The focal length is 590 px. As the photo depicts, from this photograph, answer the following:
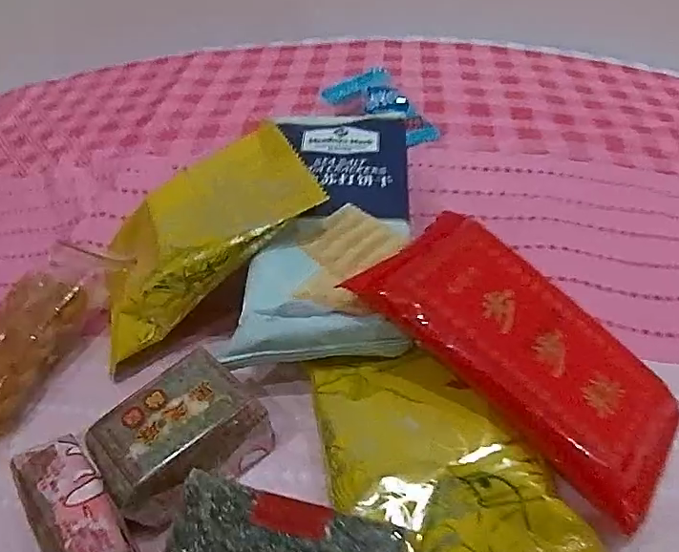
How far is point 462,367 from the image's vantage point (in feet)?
0.519

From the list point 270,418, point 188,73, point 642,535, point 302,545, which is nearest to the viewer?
point 302,545

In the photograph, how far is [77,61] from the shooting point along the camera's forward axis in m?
0.456

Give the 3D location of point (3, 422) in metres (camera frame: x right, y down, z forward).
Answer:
(-0.124, 0.048, 0.187)

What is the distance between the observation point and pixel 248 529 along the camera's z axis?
0.421ft

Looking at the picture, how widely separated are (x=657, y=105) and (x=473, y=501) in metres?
0.338

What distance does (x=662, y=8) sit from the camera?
0.377m

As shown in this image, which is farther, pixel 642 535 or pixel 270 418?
pixel 270 418

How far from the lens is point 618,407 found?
0.513 ft

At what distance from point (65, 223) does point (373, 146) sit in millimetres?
164

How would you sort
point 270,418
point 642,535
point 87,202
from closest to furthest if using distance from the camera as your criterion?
point 642,535 < point 270,418 < point 87,202

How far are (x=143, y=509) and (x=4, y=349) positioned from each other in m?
0.095

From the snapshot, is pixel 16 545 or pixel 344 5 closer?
pixel 16 545

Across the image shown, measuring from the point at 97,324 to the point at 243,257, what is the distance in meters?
0.078

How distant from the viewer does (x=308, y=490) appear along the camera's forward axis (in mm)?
167

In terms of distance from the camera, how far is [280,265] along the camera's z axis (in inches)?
7.50

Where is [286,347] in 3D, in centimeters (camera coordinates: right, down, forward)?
(-1.6, 2.2, 17.8)

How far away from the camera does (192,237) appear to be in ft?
0.656

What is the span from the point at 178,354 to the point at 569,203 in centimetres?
18.9

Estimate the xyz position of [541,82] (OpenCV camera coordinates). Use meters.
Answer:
(0.134, -0.137, 0.370)

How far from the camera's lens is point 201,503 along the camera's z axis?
0.134 m

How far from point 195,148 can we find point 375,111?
103 mm

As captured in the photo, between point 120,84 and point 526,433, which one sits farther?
point 120,84
